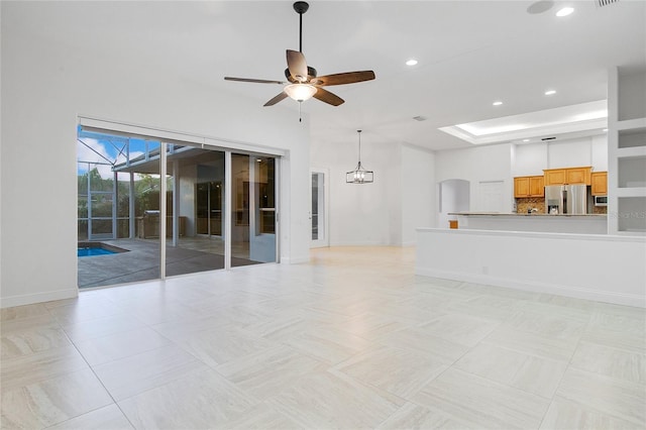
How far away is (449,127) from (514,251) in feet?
15.6

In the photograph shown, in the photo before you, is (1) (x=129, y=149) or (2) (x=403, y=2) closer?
(2) (x=403, y=2)

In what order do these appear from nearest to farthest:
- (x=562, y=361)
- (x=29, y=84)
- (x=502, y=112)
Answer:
(x=562, y=361) < (x=29, y=84) < (x=502, y=112)

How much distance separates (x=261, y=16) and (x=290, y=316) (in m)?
3.07

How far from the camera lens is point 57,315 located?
3445 mm

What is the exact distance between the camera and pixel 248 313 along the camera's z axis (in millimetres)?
3494

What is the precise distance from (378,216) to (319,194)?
74.0 inches

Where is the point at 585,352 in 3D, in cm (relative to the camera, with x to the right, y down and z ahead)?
(196, 103, 251)

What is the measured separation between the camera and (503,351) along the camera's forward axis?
8.30 ft

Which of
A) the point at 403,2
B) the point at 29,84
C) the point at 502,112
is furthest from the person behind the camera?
the point at 502,112

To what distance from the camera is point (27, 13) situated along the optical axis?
3389 mm

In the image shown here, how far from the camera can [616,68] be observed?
4.66m

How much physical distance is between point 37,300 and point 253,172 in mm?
3738

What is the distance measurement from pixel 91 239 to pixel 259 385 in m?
3.84

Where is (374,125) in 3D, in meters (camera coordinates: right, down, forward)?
(1.20, -2.07, 7.81)

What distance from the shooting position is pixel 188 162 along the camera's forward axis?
5574mm

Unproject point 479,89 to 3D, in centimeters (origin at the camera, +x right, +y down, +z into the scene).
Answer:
(256, -205, 549)

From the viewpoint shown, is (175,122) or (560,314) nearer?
(560,314)

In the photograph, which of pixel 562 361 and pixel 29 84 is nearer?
pixel 562 361

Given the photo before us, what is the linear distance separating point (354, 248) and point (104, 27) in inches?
285

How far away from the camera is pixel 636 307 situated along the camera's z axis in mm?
3701

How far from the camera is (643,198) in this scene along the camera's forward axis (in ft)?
15.4

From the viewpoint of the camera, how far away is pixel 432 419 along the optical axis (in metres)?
1.72
